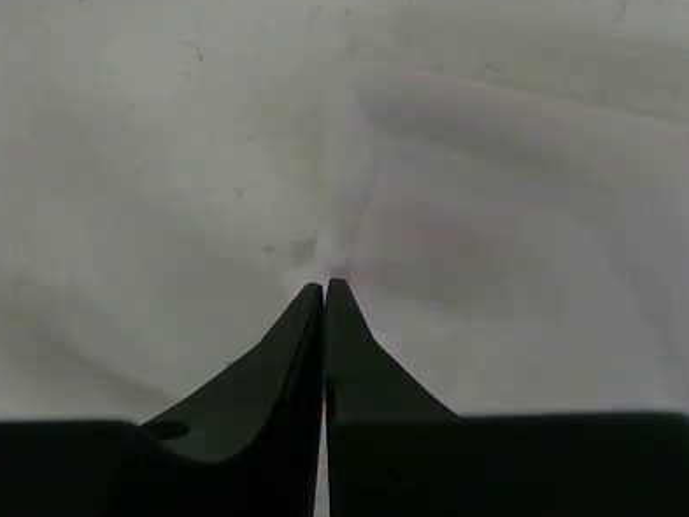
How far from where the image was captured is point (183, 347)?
254 mm

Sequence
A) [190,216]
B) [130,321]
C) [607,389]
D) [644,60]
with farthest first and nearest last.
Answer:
[130,321] > [190,216] > [607,389] > [644,60]

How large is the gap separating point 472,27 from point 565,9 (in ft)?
0.076

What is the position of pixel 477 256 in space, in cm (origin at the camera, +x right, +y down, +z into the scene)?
(3.6, -0.1, 18.9)

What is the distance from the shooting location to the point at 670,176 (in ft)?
0.523

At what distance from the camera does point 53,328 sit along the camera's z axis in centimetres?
28.8

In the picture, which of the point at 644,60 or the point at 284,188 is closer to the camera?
the point at 644,60

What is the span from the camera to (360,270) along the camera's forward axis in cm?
20.8

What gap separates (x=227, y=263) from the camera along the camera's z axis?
9.15 inches

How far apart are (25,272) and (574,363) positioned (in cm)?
22.0

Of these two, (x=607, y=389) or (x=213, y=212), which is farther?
(x=213, y=212)

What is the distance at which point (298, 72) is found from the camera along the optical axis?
199mm

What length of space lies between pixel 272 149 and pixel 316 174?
0.017m

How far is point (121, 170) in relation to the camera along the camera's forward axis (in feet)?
0.801

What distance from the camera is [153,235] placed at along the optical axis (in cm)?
24.5

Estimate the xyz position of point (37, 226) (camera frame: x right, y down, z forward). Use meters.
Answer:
(-0.123, -0.013, 0.275)

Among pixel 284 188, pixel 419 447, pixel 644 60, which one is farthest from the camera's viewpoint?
pixel 284 188

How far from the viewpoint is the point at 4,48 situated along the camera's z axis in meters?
0.257

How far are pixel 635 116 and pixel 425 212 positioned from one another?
6.0cm

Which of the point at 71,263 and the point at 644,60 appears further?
the point at 71,263

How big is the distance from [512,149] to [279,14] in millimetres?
78

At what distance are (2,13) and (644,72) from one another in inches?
8.88

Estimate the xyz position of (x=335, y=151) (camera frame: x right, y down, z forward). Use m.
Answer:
(-0.003, -0.031, 0.200)
